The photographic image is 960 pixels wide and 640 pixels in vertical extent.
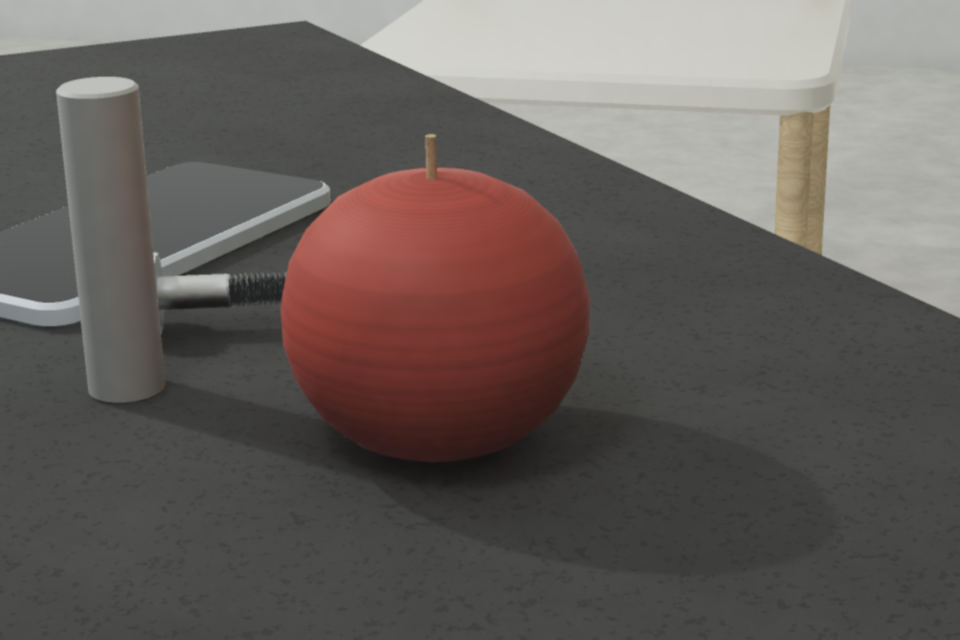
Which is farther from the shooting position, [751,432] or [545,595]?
[751,432]

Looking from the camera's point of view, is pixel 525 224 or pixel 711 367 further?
pixel 711 367

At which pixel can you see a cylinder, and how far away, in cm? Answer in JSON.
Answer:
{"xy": [112, 238], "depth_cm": 44.0}

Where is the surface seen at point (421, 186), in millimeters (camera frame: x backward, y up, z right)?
(-401, 31, -14)

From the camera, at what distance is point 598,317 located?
51.1 centimetres

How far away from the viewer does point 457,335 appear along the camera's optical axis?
38.3 centimetres

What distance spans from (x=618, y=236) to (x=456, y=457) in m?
0.193

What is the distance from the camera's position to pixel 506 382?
1.278 feet

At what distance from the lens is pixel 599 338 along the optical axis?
496 mm

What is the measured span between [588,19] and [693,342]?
1238 mm

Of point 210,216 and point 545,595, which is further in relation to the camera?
point 210,216

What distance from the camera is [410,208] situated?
393mm

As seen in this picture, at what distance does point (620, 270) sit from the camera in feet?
1.803

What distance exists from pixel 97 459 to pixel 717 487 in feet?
0.498

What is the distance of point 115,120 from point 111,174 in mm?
14

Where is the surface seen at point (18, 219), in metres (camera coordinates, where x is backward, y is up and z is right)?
(-0.611, 0.036, -0.163)

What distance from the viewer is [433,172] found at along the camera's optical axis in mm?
405

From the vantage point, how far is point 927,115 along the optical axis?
10.278 ft
